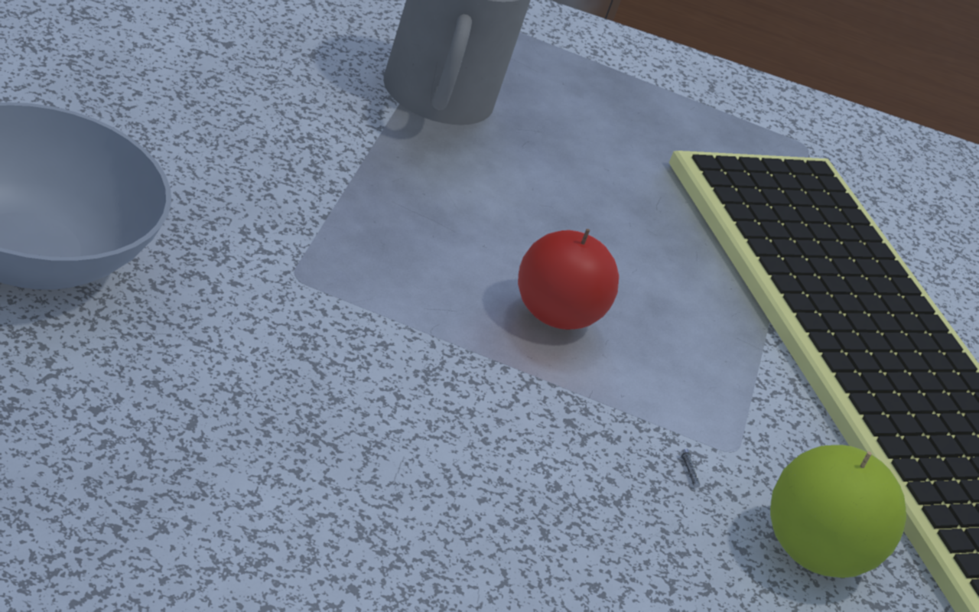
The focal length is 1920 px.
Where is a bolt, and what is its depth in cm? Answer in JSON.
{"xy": [690, 467], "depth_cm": 109.2}
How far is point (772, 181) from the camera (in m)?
1.344
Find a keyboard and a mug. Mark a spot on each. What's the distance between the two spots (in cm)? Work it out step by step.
Keyboard: at (858, 338), depth ≈ 122.0 cm
Mug: at (453, 56), depth ≈ 124.3 cm
Difference across the image ≈ 31.6 cm
Depth difference = 124.3 − 122.0 = 2.3 cm
Straight-line distance = √(difference across the image² + depth difference²) = √(31.6² + 2.3²) = 31.7 cm
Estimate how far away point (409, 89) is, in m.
1.306
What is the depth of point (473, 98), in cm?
130.6
